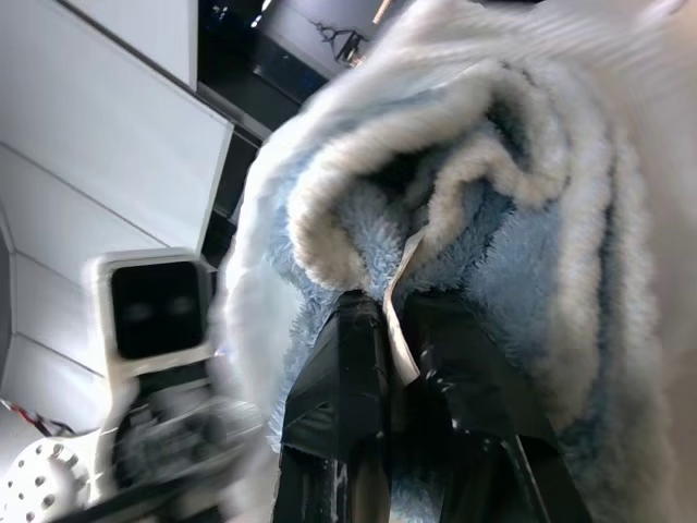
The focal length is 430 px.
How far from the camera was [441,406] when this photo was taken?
0.198 ft

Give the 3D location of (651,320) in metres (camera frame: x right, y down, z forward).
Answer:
(0.052, 0.010, 0.072)

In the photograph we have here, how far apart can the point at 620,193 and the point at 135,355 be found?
0.571ft

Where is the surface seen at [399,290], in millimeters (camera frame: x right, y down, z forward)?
(10, 5, 80)

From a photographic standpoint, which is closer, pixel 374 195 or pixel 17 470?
pixel 374 195

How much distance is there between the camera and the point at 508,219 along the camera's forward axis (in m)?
0.078

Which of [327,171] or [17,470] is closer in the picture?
[327,171]

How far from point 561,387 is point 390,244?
0.126 feet

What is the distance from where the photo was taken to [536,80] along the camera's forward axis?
7.5 cm

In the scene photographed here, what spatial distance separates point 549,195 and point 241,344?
0.078 metres

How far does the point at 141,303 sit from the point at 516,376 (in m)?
0.156

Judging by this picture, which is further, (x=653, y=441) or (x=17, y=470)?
(x=17, y=470)

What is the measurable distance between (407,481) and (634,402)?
4.0cm

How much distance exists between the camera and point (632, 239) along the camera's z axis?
73 millimetres

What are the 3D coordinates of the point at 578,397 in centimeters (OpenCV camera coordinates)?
(4.0, 2.3, 7.2)

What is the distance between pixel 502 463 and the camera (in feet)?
0.183

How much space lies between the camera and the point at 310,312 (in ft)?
0.310

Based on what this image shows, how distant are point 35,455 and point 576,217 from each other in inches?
10.68

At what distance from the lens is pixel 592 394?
2.82 inches

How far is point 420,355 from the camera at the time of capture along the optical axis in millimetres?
67

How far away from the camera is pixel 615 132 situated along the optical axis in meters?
0.075

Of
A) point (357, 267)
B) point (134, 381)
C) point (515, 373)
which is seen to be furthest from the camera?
point (134, 381)

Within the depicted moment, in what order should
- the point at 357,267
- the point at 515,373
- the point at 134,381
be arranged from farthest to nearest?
the point at 134,381
the point at 357,267
the point at 515,373
